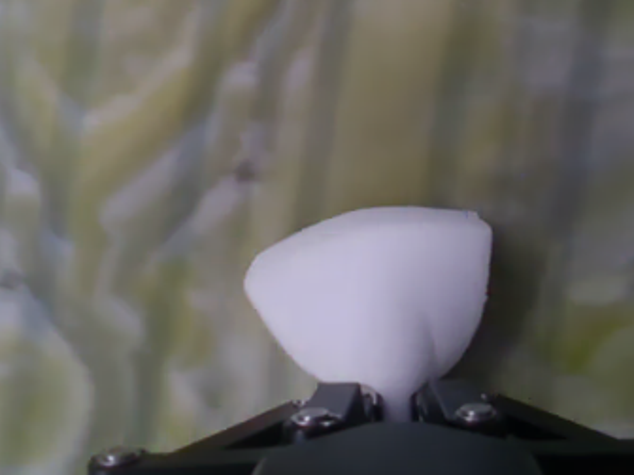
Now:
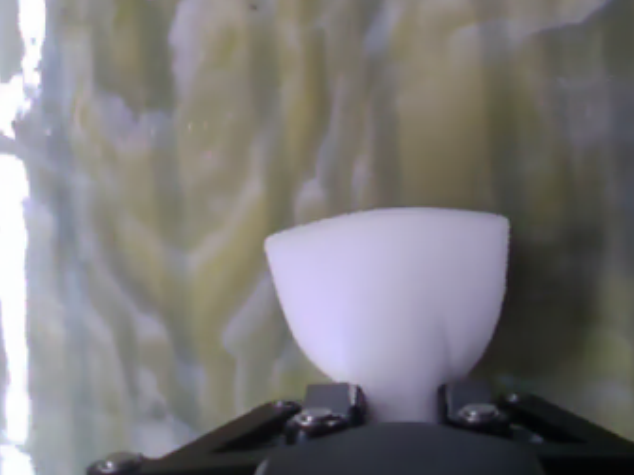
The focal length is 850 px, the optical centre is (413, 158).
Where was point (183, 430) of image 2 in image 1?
[33, 307]
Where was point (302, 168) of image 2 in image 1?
[239, 49]
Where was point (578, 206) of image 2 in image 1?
[517, 153]
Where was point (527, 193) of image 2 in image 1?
[469, 128]
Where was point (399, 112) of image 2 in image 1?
[356, 14]
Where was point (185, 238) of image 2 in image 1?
[92, 94]
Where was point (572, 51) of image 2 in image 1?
out of view
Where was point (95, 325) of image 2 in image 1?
out of view
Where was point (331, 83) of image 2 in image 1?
out of view
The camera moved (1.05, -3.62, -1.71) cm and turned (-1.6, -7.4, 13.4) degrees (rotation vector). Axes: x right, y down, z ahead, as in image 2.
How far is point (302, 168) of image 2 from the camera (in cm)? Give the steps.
Same point in image 1: (239, 49)
Lens distortion: small
Without the rotation = (239, 49) rotated by (1.6, 7.4, -13.4) degrees = (327, 57)
Parallax in y = 57 − 168 = -111 px
Pixels from centre = 57 − 158 = -101 px
Depth = (focal length × move down − pixels from centre × move ahead) ÷ parallax = (850 × (-3.62) − (-101) × (-1.71)) ÷ (-111) = (-3077 − 172.71) ÷ (-111) = -3249.71 ÷ (-111) = 29.3 cm
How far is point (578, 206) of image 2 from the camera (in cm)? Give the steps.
Same point in image 1: (517, 153)
Lens distortion: small
Without the rotation = (517, 153) rotated by (1.6, 7.4, -13.4) degrees = (623, 91)
Parallax in y = 91 − 206 = -115 px
Pixels from centre = 91 − 158 = -67 px
Depth = (focal length × move down − pixels from centre × move ahead) ÷ parallax = (850 × (-3.62) − (-67) × (-1.71)) ÷ (-115) = (-3077 − 114.57) ÷ (-115) = -3191.57 ÷ (-115) = 27.8 cm
